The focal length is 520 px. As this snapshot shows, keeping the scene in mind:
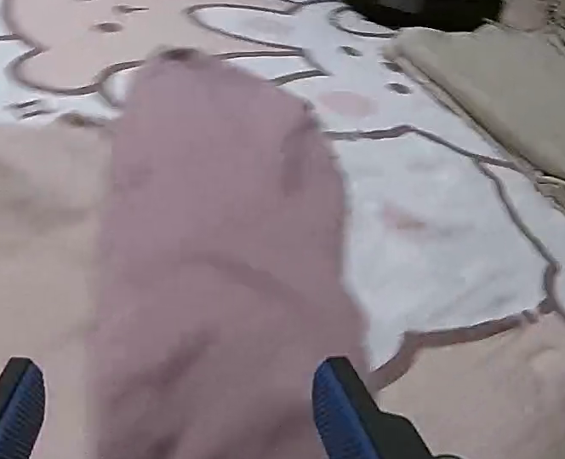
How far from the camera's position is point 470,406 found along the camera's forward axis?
26.1 centimetres

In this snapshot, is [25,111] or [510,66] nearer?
[25,111]

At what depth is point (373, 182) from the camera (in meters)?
0.384

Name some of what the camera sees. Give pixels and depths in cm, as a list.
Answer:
- mauve-pink garment (223, 298): 26.0 cm
- bear-print blanket (44, 25): 44.1 cm

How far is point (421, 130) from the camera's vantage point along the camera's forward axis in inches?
18.57

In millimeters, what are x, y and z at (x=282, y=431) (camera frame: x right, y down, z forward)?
(3, 89, 221)

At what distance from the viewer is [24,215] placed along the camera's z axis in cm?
25.0

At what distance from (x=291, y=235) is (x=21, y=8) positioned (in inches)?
15.42

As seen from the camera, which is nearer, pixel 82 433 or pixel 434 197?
pixel 82 433

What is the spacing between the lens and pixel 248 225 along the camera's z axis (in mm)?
296

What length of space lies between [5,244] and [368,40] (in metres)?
0.506

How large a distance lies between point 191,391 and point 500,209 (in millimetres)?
307

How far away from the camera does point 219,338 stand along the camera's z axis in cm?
24.4

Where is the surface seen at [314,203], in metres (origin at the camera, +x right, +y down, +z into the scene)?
(0.020, -0.017, 0.330)

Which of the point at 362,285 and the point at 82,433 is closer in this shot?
the point at 82,433

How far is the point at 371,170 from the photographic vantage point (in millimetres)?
396

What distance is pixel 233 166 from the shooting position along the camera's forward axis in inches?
12.82

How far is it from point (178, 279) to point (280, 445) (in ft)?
0.321
